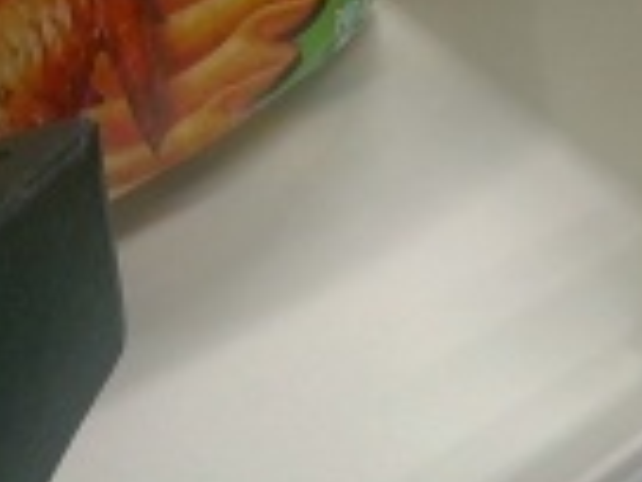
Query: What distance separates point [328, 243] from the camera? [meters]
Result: approximately 0.245 m
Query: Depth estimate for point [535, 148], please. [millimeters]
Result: approximately 266 mm
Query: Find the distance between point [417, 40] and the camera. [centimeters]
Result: approximately 29.8 cm
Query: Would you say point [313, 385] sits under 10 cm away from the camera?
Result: no
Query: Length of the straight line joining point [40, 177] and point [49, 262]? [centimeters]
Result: approximately 0.7 cm
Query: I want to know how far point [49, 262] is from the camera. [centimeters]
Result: approximately 9.2 cm
